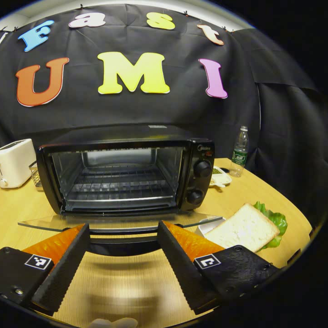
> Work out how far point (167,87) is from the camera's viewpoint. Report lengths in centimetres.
57.9
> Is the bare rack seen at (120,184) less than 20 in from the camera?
Yes
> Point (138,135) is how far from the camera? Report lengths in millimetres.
245
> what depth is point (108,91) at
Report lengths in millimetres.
502
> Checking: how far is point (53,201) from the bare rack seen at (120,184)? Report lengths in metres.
0.165
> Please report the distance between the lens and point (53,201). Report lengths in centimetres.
20.9
